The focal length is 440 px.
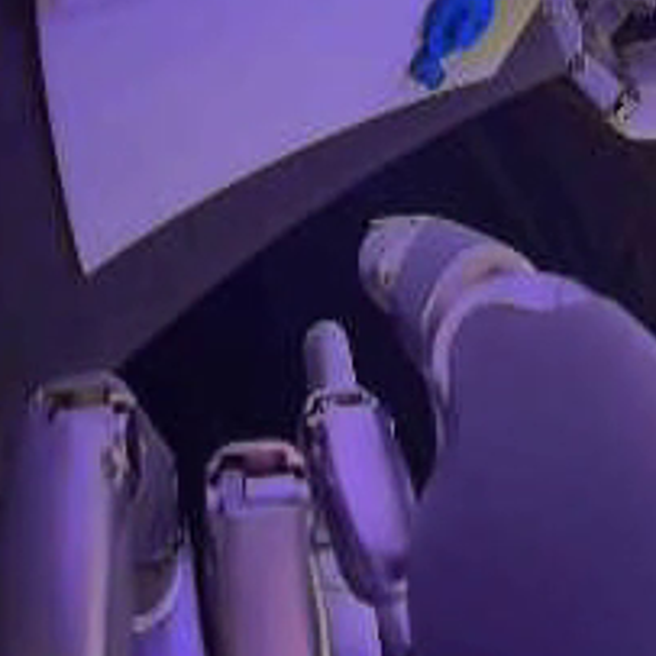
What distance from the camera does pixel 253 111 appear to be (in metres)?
0.223

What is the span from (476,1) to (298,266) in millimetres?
209

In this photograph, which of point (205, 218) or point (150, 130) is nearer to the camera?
point (150, 130)

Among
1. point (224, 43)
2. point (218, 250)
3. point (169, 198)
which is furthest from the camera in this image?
point (218, 250)

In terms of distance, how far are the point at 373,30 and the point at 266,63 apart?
0.073 metres

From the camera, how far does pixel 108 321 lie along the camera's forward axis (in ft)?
0.865

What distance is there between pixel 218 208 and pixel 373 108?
0.400ft

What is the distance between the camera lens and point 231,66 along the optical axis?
0.184 metres

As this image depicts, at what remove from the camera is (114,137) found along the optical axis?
166 millimetres

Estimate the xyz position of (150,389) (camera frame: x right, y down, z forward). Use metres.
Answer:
(-0.131, 0.032, 0.312)

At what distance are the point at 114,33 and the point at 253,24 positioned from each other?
2.45 inches

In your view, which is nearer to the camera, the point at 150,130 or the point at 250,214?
the point at 150,130

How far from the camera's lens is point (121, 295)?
26.0cm

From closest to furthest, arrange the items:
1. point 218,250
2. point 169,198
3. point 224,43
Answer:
point 224,43
point 169,198
point 218,250

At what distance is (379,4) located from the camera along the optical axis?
0.721 ft

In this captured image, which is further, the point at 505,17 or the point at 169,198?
the point at 505,17

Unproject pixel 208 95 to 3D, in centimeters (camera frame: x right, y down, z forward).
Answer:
(-5.6, -8.3, 19.0)

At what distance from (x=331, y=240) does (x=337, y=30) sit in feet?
0.592

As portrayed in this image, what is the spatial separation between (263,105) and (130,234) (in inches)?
3.32

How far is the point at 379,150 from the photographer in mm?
391

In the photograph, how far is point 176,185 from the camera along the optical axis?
0.221 m

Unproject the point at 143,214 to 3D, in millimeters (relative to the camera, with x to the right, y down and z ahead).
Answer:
(-94, -47, 217)

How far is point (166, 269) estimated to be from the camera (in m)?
0.280
